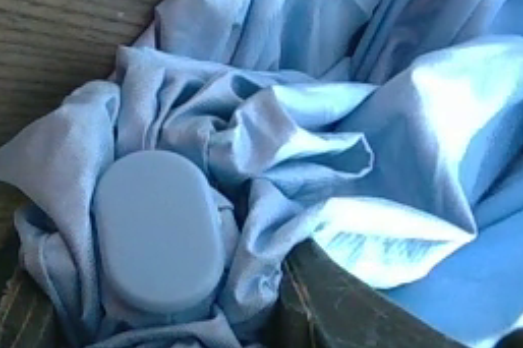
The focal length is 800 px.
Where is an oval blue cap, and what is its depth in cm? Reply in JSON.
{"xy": [151, 208], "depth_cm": 10.7}
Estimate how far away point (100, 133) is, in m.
0.113
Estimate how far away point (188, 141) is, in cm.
11.7
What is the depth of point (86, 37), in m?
0.129
